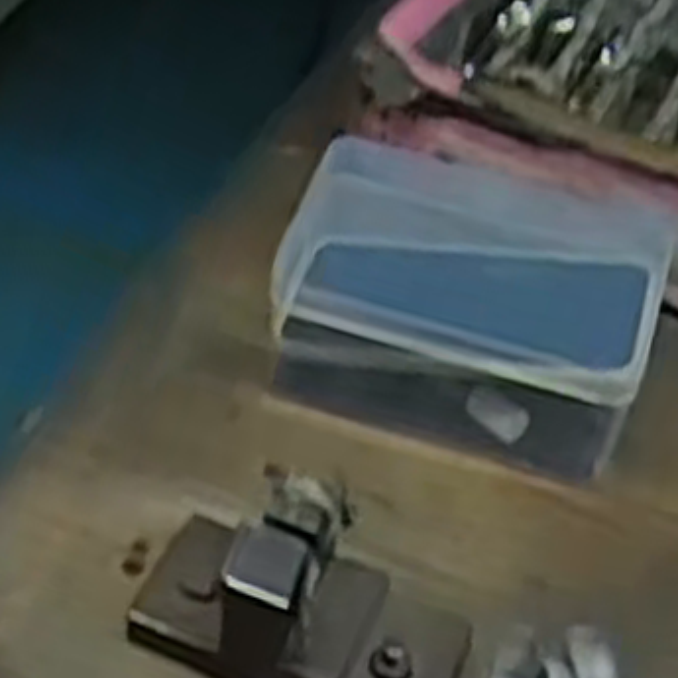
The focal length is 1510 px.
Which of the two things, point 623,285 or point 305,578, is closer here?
point 305,578

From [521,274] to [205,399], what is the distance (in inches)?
6.59

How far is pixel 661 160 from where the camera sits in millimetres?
794

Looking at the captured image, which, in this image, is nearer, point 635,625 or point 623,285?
point 635,625

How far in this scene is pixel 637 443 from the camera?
746 mm

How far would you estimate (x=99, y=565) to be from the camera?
66.3 centimetres

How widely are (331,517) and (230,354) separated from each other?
0.18 m

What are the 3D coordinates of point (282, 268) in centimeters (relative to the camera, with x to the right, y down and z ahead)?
(-3.0, -3.7, 79.0)

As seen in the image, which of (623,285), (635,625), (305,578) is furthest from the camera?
(623,285)

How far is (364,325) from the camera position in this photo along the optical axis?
69.8cm

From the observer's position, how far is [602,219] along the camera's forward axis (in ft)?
2.56

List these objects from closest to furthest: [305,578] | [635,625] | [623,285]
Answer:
[305,578]
[635,625]
[623,285]

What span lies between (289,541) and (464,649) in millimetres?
92

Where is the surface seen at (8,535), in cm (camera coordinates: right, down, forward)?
(-14.7, 8.7, 66.6)

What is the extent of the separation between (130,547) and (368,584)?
11.4 centimetres

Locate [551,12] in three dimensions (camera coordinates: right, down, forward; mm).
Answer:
(130, -200, 929)

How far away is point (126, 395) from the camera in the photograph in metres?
0.73

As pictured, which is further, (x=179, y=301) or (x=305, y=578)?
(x=179, y=301)

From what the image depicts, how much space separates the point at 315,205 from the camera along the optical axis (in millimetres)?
776

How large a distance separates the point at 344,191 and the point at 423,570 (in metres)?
0.21

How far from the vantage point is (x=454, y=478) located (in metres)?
0.72

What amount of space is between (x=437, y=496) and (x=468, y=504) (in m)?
0.01

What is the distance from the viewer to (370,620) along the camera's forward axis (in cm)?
61.6
